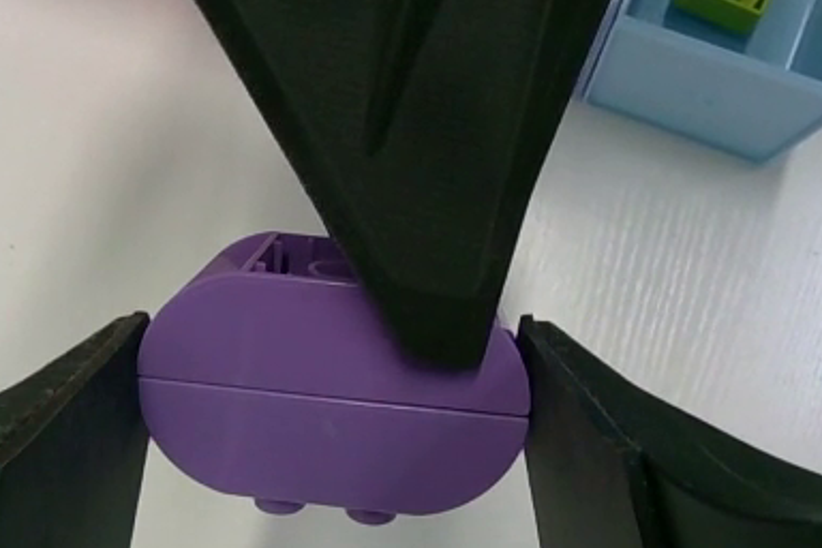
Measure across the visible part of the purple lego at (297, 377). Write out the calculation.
Physical span ≈ 5.9 cm
Edge pixels: (163, 309), (496, 479)
Apparent span = sqrt((496 - 163)^2 + (479 - 309)^2) = 374 px
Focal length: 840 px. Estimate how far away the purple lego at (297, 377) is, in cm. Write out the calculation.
Depth = focal length * physical span / apparent span = 840 * 5.9 / 374 = 13.3 cm
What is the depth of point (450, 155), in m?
0.12
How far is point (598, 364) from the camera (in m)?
0.12
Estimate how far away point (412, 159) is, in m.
0.12
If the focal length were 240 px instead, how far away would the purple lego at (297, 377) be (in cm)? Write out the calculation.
Depth = focal length * physical span / apparent span = 240 * 5.9 / 374 = 3.8 cm
